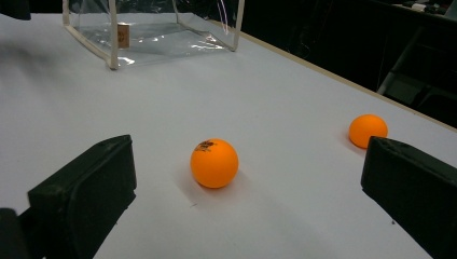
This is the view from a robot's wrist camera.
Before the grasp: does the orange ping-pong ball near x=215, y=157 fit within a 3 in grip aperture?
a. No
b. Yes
b

